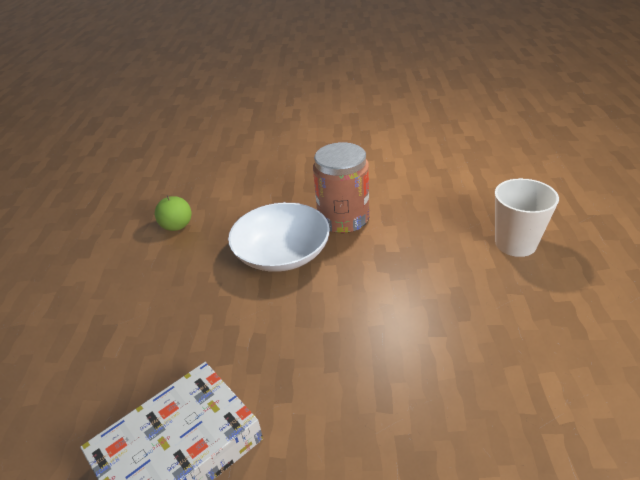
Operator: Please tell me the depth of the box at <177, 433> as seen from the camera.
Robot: 53.5 centimetres
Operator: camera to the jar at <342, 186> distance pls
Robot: 77.7 centimetres
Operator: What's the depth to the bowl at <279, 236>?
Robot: 84.3 centimetres
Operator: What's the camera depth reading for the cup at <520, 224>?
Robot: 72.0 centimetres
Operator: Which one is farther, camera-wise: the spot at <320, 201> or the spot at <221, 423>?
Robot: the spot at <320, 201>
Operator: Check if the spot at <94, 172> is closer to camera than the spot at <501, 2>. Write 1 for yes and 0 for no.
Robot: 1
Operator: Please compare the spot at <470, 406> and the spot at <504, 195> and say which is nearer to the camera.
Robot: the spot at <470, 406>
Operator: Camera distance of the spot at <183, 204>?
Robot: 86.1 centimetres
